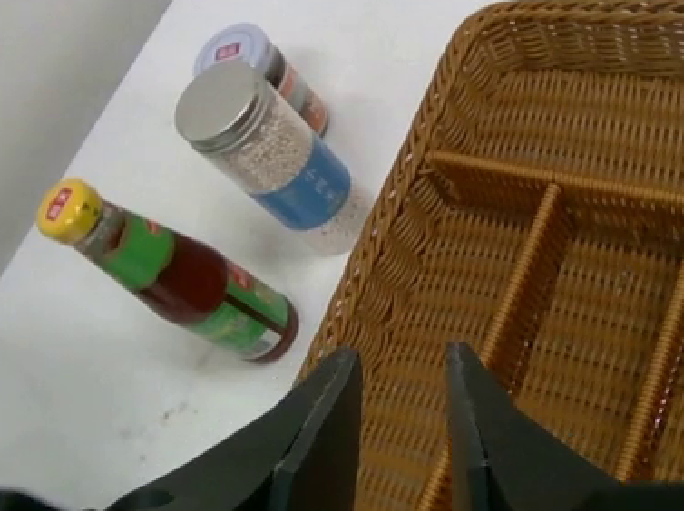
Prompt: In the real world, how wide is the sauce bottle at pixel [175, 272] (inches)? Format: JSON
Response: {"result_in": 1.8}

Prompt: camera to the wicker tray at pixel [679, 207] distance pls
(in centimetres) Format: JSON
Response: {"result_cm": 36.8}

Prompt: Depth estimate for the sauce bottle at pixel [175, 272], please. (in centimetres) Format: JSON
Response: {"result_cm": 40.6}

